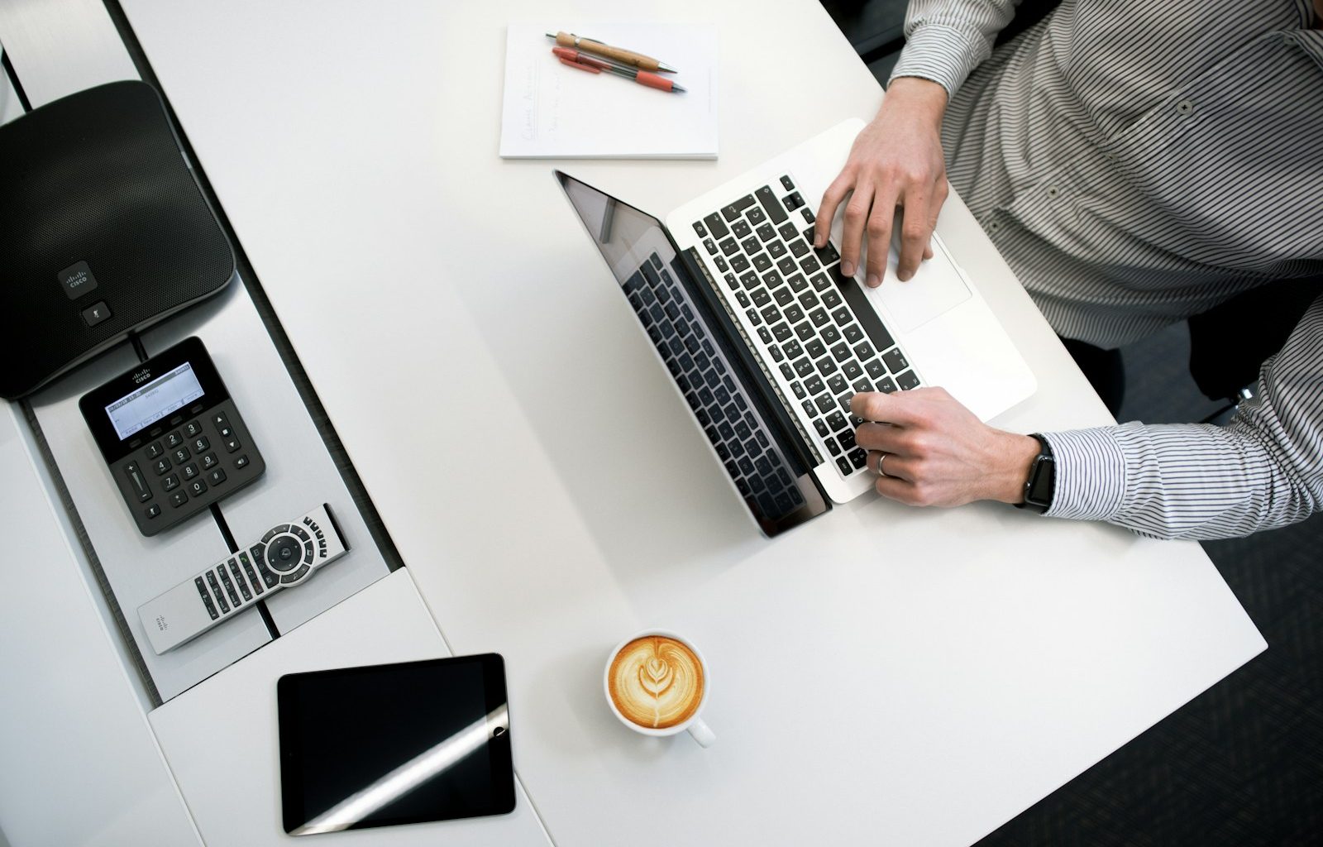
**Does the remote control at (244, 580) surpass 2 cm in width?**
yes

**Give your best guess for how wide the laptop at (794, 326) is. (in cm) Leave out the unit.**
33.5

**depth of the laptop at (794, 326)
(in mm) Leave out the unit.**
907

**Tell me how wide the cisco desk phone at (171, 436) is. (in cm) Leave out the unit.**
13.8

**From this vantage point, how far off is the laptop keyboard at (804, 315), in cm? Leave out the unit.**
91.0

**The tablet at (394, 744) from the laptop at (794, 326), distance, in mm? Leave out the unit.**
532

